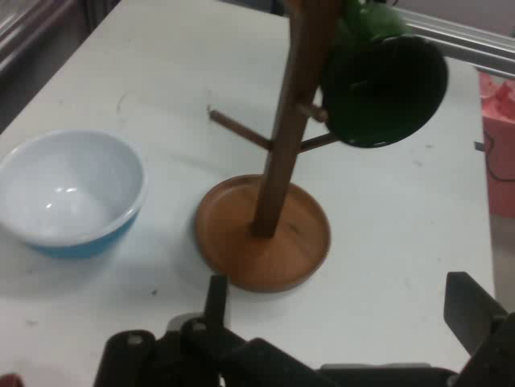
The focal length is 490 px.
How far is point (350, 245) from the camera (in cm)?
54.4
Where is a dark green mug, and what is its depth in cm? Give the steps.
Position in the image: (385, 76)
Edge pixels: (367, 146), (401, 19)
Size in pixels = sqrt((401 - 367)**2 + (146 - 19)**2) = 131 px
True size ~ 9.2 cm
Depth = focal length * true size / size in pixels = 490 * 9.2 / 131 = 34.4 cm
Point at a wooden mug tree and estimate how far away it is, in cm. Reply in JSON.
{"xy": [263, 233], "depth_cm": 51.6}
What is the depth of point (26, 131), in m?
0.595
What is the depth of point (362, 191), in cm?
59.9
